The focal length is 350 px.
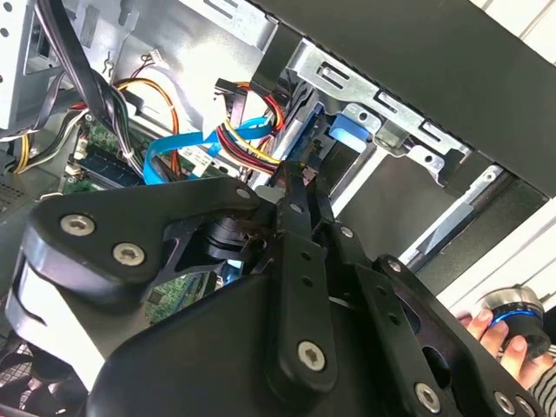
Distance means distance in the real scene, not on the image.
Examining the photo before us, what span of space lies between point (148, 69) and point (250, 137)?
0.481 feet

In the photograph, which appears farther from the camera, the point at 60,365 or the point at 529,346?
the point at 529,346

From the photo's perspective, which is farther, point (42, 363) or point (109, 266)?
point (42, 363)

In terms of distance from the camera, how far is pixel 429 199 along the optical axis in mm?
189

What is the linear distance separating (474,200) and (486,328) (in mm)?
300

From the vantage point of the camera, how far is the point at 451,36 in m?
0.115

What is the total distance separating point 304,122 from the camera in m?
0.161

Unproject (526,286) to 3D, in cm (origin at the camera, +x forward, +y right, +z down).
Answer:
(38.6, 28.4, 9.0)

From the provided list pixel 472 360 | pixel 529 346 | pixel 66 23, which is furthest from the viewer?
pixel 529 346

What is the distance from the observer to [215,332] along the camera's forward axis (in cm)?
6.6

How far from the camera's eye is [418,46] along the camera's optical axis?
11.7cm

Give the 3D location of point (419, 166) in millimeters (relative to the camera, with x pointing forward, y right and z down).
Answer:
(234, 97, -28)

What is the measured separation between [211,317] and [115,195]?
37 millimetres

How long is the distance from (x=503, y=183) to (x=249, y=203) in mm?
108

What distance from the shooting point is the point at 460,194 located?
0.486ft

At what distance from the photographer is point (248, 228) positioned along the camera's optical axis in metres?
0.114

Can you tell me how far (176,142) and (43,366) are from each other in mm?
297

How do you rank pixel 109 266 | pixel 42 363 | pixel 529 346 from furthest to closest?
1. pixel 529 346
2. pixel 42 363
3. pixel 109 266

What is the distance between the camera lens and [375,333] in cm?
7.9

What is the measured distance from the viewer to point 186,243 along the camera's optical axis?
3.88 inches

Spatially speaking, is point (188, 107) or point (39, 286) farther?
point (188, 107)

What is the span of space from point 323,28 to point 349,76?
0.020 meters

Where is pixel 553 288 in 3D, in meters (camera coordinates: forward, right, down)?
(0.385, 0.313, 0.093)
